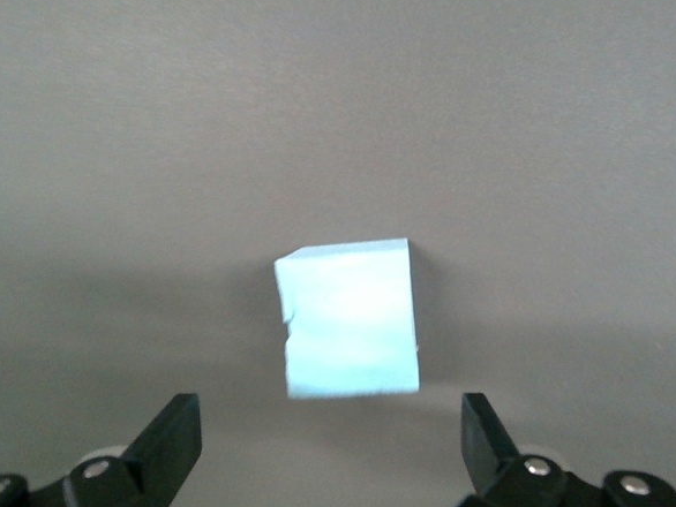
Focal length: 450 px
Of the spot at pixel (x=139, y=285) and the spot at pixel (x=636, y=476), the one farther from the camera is the spot at pixel (x=139, y=285).
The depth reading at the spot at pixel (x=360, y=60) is 23.1cm.
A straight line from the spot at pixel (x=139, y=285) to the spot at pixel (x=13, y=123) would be 11.4cm long.
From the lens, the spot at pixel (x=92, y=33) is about 24.4cm away.
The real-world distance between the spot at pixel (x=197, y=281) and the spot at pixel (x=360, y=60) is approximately 15.0cm.
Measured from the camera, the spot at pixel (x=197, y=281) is 25.4cm away.
